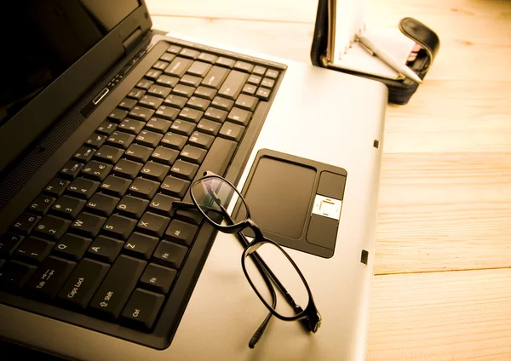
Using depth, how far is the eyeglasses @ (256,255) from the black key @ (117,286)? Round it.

9cm

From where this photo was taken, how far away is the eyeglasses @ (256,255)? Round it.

32cm

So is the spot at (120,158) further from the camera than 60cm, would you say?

no

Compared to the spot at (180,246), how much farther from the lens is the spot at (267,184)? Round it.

5cm

